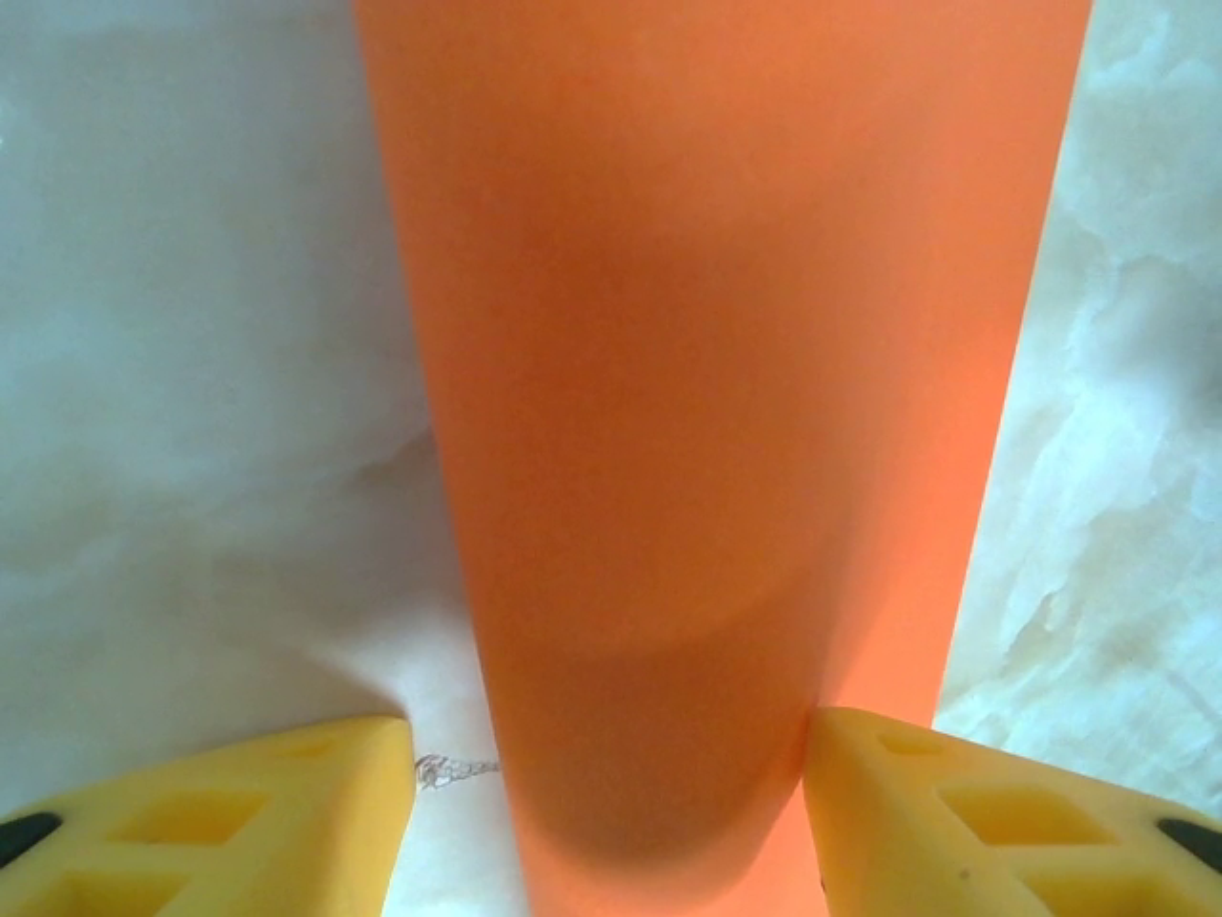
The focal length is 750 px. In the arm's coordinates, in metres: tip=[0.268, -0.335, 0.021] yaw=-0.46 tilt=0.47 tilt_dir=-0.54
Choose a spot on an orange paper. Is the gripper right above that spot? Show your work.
Orange paper: pixel (718, 239)
Spot straight below the gripper: (594, 721)
Gap right in the image ≈ 0.014 m
Gap up in the image ≈ 0.058 m
Image right, in the arm's axes = (cos(yaw), sin(yaw)) = (cos(-0.46), sin(-0.46)) = (0.896, -0.444)
Image up, in the arm's axes = (-sin(yaw), cos(yaw)) = (0.444, 0.896)
Move = gap right × image right + gap up × image up = 0.014 × (0.896, -0.444) + 0.058 × (0.444, 0.896) = (0.038, 0.046) m
Goal = tip + move = (0.268, -0.335) + (0.038, 0.046) = (0.306, -0.289) m
Length of the move = √(0.038² + 0.046²) = 0.060 m
Lined up (within 0.02 m)? 0.060 ≥ 0.02, so no
